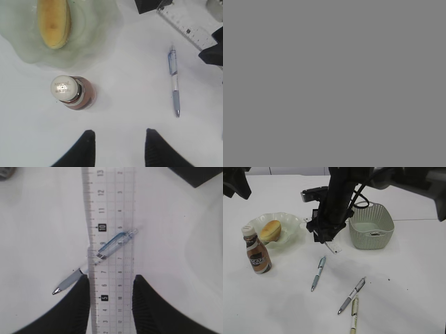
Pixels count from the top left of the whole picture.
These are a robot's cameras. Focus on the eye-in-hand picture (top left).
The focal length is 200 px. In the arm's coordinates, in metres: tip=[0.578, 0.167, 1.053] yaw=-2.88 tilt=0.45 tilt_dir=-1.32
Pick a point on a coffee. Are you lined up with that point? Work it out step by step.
Coffee: pixel (73, 93)
Spot straight below the gripper: (116, 118)
Offset right in the image ≈ -0.056 m
Offset up in the image ≈ 0.039 m
Image right, in the arm's axes = (cos(yaw), sin(yaw)) = (cos(-2.88), sin(-2.88)) = (-0.966, -0.259)
Image up, in the arm's axes = (-sin(yaw), cos(yaw)) = (0.259, -0.966)
Move = offset right × image right + offset up × image up = -0.056 × (-0.966, -0.259) + 0.039 × (0.259, -0.966) = (0.064, -0.023) m
Goal = tip + move = (0.578, 0.167) + (0.064, -0.023) = (0.642, 0.144) m
Length of the move = √(0.064² + (-0.023)²) = 0.068 m
Lined up (within 0.02 m)? 0.068 ≥ 0.02, so no
